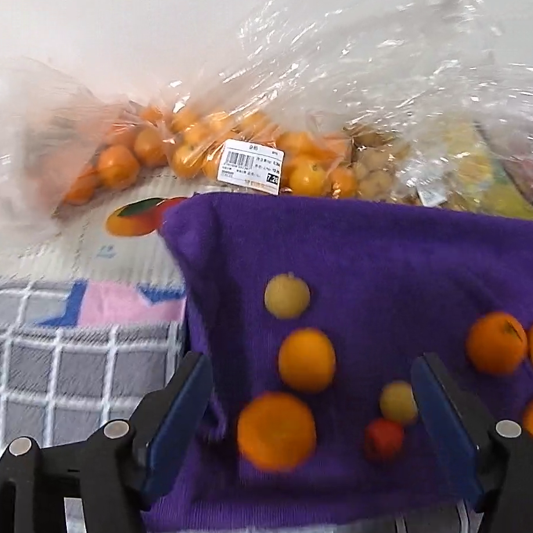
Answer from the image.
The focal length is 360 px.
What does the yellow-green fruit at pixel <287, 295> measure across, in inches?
1.2 inches
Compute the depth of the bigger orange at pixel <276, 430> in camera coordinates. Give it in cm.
16.1 centimeters
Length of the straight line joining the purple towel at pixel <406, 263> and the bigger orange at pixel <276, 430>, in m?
0.167 meters
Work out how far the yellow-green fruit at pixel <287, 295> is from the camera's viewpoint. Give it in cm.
22.1 centimeters
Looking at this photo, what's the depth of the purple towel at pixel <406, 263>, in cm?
27.4 centimeters
